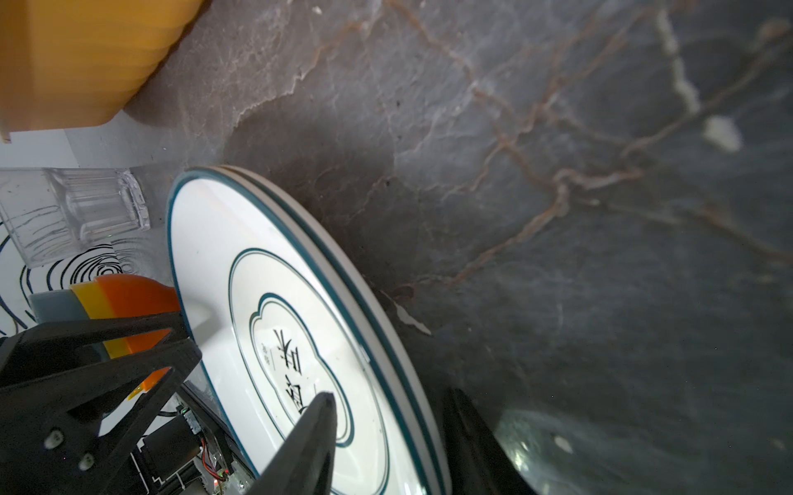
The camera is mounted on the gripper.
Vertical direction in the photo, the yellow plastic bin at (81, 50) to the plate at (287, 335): down.
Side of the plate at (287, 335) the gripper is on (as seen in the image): right
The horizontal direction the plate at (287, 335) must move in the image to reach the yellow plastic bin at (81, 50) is left.
